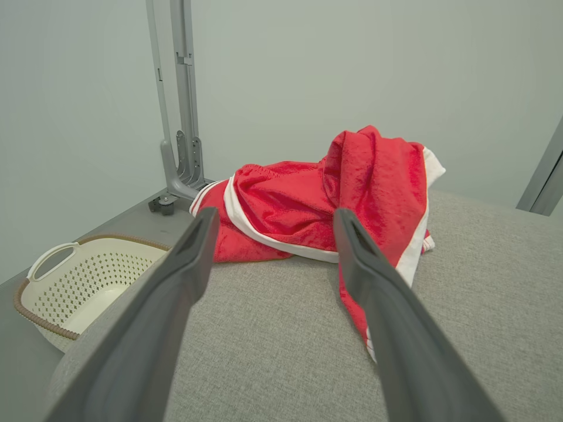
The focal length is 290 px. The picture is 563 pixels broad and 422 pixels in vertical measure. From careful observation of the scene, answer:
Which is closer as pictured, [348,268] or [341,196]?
[348,268]

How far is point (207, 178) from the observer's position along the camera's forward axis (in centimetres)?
104.4

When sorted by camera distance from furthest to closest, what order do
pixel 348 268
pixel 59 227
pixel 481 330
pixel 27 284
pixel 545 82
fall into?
1. pixel 59 227
2. pixel 545 82
3. pixel 27 284
4. pixel 481 330
5. pixel 348 268

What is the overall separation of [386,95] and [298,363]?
2.195 ft

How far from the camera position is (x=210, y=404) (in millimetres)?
196

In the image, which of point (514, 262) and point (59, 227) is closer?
point (514, 262)

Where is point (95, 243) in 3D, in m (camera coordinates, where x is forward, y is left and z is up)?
(0.626, 0.420, -0.074)

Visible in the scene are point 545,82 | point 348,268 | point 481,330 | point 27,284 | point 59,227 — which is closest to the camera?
point 348,268

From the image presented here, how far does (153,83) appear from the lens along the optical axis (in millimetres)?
788

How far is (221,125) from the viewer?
3.026 feet

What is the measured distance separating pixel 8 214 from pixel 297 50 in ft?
2.497

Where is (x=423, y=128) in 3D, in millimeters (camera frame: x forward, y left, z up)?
(702, -346, 203)

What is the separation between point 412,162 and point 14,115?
69.2 cm

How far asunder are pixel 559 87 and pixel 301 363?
74.4 cm

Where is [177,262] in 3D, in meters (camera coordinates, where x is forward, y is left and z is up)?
(0.077, 0.028, -0.014)

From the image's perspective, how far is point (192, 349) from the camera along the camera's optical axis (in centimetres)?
22.5

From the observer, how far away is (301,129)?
0.824 meters

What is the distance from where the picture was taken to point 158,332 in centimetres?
6.2

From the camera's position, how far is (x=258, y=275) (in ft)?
0.943

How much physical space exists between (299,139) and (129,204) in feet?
1.794

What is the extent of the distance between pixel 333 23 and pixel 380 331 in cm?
77.3

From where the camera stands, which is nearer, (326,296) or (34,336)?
(326,296)

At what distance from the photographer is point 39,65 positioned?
518 mm
